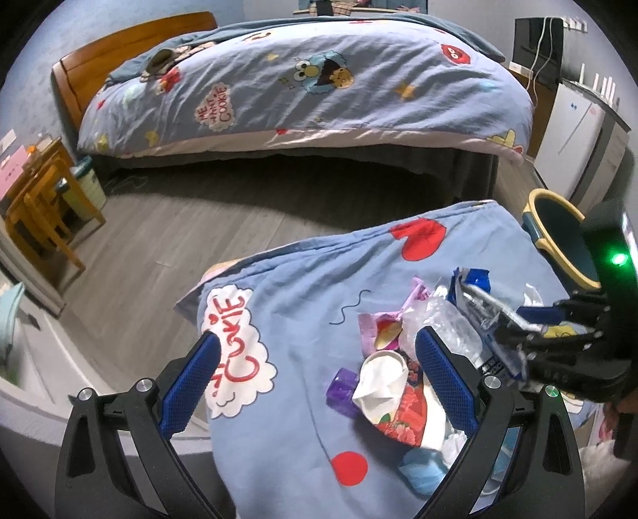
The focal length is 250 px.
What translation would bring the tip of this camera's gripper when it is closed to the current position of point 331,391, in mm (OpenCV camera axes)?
(11, 77, 64)

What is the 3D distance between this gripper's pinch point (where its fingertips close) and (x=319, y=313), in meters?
0.137

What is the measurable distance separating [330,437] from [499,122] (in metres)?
0.549

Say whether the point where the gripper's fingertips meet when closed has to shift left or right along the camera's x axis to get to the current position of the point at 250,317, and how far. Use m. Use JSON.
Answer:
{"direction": "left", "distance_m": 0.074}

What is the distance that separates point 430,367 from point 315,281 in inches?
7.76

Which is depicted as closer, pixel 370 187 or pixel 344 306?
pixel 344 306

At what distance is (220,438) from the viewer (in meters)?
0.182

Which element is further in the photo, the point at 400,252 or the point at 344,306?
the point at 400,252

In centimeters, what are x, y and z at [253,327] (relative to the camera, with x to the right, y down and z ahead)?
(-7.0, 6.8, 24.9)

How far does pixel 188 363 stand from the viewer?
3.11 inches

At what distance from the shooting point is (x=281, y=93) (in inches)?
19.86

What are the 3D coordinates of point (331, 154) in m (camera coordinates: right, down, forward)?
(0.035, -0.296, 0.622)

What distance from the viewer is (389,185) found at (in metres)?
0.762

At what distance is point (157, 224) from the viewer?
2.427ft

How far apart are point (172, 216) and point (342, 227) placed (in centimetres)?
59.9

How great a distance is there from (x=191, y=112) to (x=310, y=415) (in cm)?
83.8

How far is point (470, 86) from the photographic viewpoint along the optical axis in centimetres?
32.3

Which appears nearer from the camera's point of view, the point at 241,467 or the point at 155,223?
the point at 241,467

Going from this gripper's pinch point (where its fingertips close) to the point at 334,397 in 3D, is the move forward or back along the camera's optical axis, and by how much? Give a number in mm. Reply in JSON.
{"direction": "forward", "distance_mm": 64}

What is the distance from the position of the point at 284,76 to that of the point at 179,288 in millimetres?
612

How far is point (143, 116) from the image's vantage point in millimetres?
646

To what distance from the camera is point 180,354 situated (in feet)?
1.540

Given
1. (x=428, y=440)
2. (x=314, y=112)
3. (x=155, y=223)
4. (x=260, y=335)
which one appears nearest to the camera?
(x=428, y=440)

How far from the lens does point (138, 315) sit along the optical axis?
0.531m

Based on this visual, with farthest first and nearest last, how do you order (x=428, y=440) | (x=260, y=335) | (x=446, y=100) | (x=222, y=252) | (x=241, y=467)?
(x=222, y=252) > (x=446, y=100) > (x=260, y=335) > (x=241, y=467) > (x=428, y=440)

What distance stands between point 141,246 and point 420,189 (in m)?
0.974

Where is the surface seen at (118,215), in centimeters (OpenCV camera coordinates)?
(-91.0, -21.7, 81.9)
